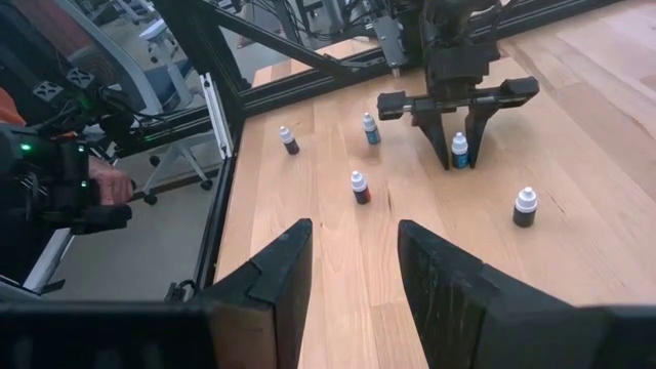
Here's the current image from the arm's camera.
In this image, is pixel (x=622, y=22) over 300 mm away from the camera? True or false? true
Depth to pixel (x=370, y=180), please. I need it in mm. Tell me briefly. Seen from the camera, pixel (x=370, y=180) lies at a depth of 439 mm.
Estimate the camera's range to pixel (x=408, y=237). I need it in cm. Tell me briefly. The distance from the camera to pixel (x=408, y=237) is 9.1 cm.
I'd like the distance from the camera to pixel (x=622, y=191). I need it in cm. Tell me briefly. Measured from the camera, pixel (x=622, y=191) is 32.5 cm away.
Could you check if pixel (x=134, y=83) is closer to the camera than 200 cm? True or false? true
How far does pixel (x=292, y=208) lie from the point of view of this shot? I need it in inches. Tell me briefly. The z-distance from the camera to pixel (x=292, y=208) is 17.8 in.
